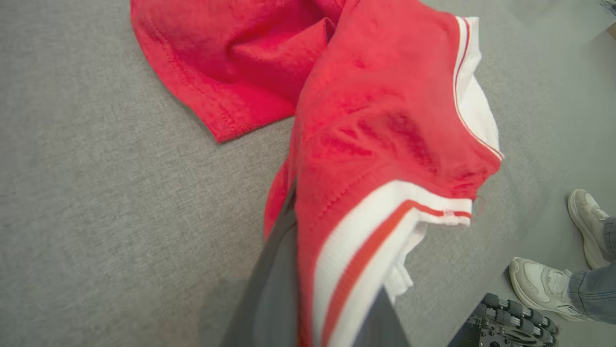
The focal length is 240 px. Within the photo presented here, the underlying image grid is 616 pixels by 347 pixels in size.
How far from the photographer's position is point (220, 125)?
150 millimetres

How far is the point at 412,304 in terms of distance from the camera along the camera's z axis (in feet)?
0.515

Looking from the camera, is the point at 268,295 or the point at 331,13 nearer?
the point at 268,295

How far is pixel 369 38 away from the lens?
0.131 meters

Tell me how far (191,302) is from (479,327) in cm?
47.0

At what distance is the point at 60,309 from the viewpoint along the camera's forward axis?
100mm

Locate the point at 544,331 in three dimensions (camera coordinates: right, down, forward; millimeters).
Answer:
(381, 270, 349)

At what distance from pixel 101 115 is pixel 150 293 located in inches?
4.22

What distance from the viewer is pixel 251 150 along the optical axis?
15.3cm

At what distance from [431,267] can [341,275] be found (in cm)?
14.3

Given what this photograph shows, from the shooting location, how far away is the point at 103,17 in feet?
0.544

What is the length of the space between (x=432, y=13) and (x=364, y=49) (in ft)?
0.292

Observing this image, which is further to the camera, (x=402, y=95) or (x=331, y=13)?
(x=331, y=13)

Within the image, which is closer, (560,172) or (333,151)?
(333,151)

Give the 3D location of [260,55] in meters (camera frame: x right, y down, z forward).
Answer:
(-0.030, -0.070, 0.148)

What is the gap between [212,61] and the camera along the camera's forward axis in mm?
152

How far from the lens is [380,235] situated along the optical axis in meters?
0.067
